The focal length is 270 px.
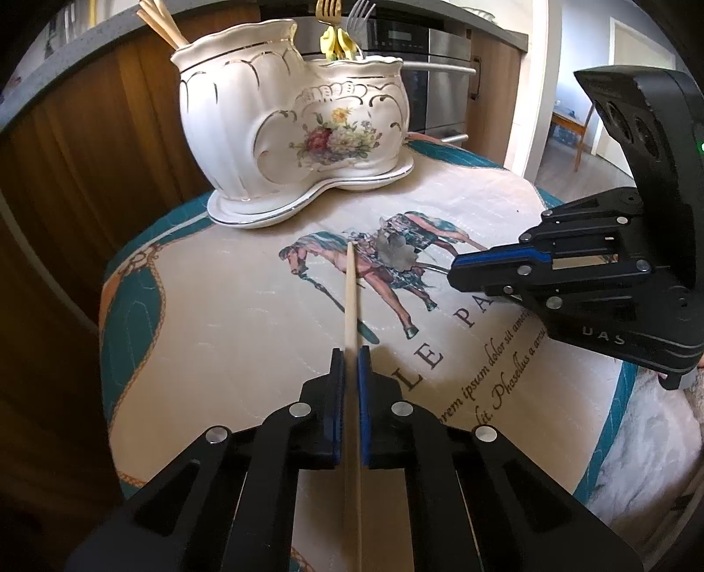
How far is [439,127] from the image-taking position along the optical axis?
0.633m

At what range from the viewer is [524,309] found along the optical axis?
0.145m

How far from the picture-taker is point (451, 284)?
15.6 centimetres

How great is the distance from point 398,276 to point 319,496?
0.130 meters

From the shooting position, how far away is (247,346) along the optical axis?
0.139 metres

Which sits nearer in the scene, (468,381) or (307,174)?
(468,381)

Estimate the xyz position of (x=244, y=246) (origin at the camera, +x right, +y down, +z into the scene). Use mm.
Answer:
(-81, -33, 191)

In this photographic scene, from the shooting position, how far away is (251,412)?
0.377ft

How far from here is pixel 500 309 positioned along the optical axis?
0.146 meters

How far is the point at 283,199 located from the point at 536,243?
6.65 inches

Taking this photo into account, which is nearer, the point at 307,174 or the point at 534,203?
the point at 307,174

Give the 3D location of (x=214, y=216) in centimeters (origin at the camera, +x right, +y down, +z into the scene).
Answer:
(-10.6, -5.7, 18.4)

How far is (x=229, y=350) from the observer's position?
0.137 meters

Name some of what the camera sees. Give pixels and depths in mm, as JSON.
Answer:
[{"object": "floral ceramic holder", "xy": [291, 128], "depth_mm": 143}, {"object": "horse-print mat", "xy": [220, 317], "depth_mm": 151}, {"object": "pale wooden chopstick", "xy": [351, 291], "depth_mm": 158}]

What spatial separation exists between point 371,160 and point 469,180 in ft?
0.381

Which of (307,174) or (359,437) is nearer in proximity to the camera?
(359,437)

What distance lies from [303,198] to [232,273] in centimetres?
7.5

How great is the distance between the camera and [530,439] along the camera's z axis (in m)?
0.095
